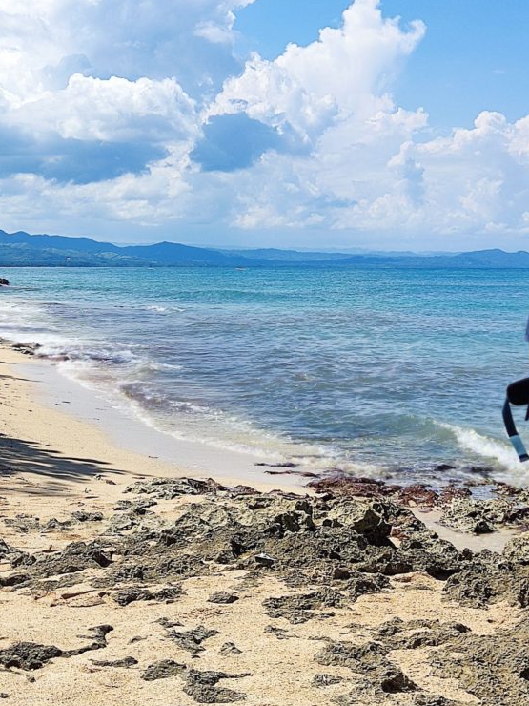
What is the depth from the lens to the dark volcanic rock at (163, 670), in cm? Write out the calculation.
Opposite edges: (142, 673), (186, 665)
Actual size parallel to the image plane ≈ 21.4 cm
Apparent size = √((186 − 142)² + (673 − 665)²) = 45 px
Focal length ≈ 770 px
Depth = focal length × actual size / apparent size = 770 × 21.4 / 45 = 366.2 cm
